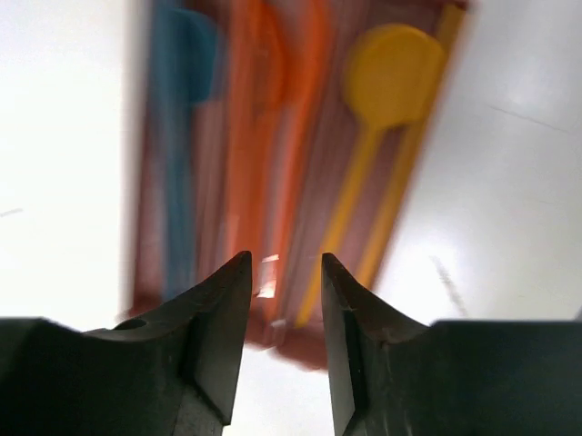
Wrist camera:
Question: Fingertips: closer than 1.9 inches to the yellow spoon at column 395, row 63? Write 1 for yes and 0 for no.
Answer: 0

